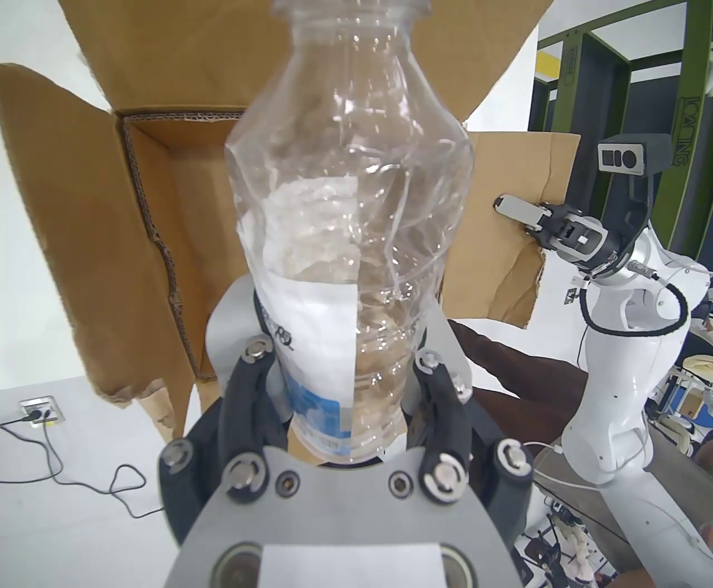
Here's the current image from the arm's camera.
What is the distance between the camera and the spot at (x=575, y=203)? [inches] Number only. 38
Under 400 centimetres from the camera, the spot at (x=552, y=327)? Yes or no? yes
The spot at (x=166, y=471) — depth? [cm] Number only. 6
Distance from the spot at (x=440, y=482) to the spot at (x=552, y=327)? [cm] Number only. 243
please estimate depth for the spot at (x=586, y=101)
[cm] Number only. 77
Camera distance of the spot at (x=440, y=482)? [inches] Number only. 2
